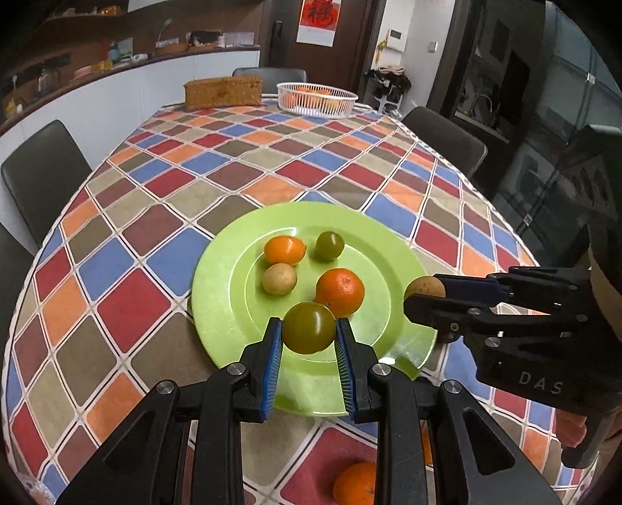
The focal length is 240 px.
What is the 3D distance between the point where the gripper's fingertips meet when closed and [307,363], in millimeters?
50

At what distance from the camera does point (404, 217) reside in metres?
0.31

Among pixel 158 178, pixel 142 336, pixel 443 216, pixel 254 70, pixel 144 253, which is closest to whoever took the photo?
pixel 142 336

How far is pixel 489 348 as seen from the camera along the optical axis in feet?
0.22

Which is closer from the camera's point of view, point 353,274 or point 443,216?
point 353,274

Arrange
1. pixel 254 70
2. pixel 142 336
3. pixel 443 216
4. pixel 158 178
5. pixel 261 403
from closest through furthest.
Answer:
pixel 261 403, pixel 142 336, pixel 158 178, pixel 443 216, pixel 254 70

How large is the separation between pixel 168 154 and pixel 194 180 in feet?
0.47

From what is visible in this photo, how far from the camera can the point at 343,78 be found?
5.640 ft

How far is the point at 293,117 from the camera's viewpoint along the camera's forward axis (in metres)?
0.56

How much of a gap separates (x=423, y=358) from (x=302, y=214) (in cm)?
18.5

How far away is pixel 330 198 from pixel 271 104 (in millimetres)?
573

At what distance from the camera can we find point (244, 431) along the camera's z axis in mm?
130

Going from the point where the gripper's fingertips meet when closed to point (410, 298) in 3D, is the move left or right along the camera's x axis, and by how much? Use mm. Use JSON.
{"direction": "right", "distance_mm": 59}

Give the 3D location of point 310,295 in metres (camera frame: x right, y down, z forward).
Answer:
(0.001, 0.027, 0.206)

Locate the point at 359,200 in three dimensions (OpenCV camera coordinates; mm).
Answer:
(71, -88, 320)

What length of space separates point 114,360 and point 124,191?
0.27 meters

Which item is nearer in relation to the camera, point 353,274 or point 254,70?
point 353,274

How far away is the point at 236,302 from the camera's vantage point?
0.18m

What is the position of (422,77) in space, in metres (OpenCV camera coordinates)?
(0.897, -1.466, 1.294)

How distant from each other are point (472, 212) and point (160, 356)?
51.9 centimetres

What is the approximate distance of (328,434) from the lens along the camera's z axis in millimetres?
136

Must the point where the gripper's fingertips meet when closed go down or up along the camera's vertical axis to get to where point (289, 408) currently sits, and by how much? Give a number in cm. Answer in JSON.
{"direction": "down", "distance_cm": 5.5}

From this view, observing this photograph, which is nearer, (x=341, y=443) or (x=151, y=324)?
(x=341, y=443)

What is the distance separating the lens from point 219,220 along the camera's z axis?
0.843 ft

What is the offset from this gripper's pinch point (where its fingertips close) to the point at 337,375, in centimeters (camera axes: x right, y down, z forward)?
(2.1, 4.4, 2.6)

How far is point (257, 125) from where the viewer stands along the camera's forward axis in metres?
0.49

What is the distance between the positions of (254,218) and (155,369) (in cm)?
17.1
